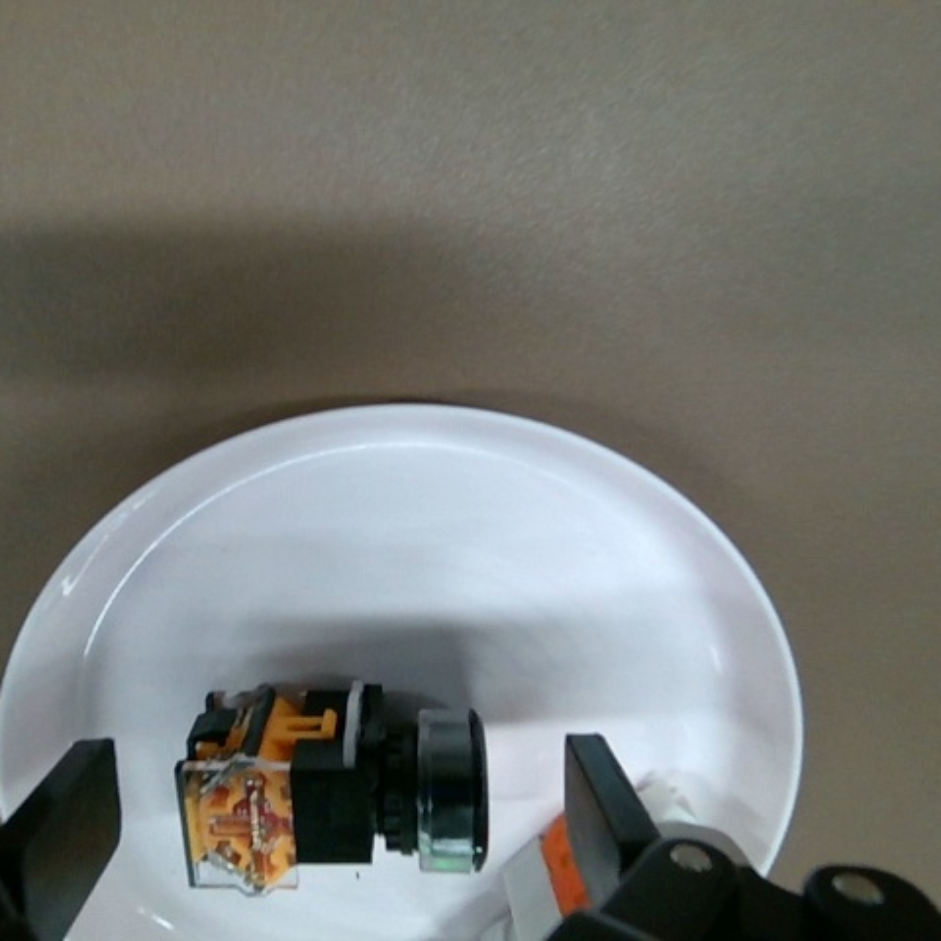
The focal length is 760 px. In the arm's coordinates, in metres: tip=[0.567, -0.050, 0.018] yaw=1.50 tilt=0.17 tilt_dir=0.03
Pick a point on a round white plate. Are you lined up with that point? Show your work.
Round white plate: pixel (457, 557)
Where the gripper would land: (340, 749)
Offset right in the picture ≈ 0.027 m
Offset up in the picture ≈ 0.036 m
Picture right, in the arm's axes = (cos(yaw), sin(yaw)) = (cos(1.50), sin(1.50)) = (0.071, 0.997)
Picture up, in the arm's axes = (-sin(yaw), cos(yaw)) = (-0.997, 0.071)
Move = offset right × picture right + offset up × picture up = 0.027 × (0.071, 0.997) + 0.036 × (-0.997, 0.071) = (-0.034, 0.029) m
Target = tip + move = (0.567, -0.050) + (-0.034, 0.029) = (0.533, -0.021) m
Length of the move = √((-0.034)² + 0.029²) = 0.045 m
Lined up (within 0.02 m)? 0.045 ≥ 0.02, so no
